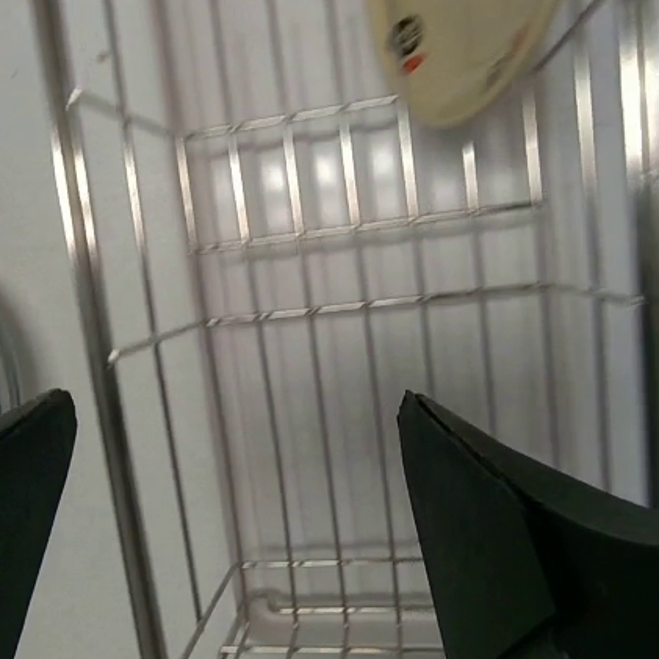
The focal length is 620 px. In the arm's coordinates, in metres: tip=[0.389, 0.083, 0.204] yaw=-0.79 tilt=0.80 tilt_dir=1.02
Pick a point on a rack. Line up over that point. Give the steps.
Rack: pixel (295, 255)
Spot straight below the gripper: (330, 332)
Error right in the picture ≈ -0.020 m
Error up in the picture ≈ 0.040 m
Picture right, in the arm's axes = (cos(yaw), sin(yaw)) = (cos(-0.79), sin(-0.79)) = (0.704, -0.710)
Picture up, in the arm's axes = (-sin(yaw), cos(yaw)) = (0.710, 0.704)
Move = error right × picture right + error up × picture up = -0.020 × (0.704, -0.710) + 0.040 × (0.710, 0.704) = (0.014, 0.042) m
New position = tip + move = (0.389, 0.083) + (0.014, 0.042) = (0.403, 0.125) m
Distance to move = √(0.014² + 0.042²) = 0.044 m
Lined up before the move (within 0.02 m)? 0.044 ≥ 0.02, so no
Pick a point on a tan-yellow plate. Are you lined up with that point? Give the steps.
Tan-yellow plate: pixel (460, 21)
Spot straight below the gripper: (330, 332)
Error right in the picture ≈ 0.056 m
Error up in the picture ≈ 0.133 m
Picture right, in the arm's axes = (cos(yaw), sin(yaw)) = (cos(-0.79), sin(-0.79)) = (0.704, -0.710)
Picture up, in the arm's axes = (-sin(yaw), cos(yaw)) = (0.710, 0.704)
Move = error right × picture right + error up × picture up = 0.056 × (0.704, -0.710) + 0.133 × (0.710, 0.704) = (0.134, 0.054) m
New position = tip + move = (0.389, 0.083) + (0.134, 0.054) = (0.523, 0.137) m
Distance to move = √(0.134² + 0.054²) = 0.144 m
Lined up (within 0.02 m)? 0.144 ≥ 0.02, so no
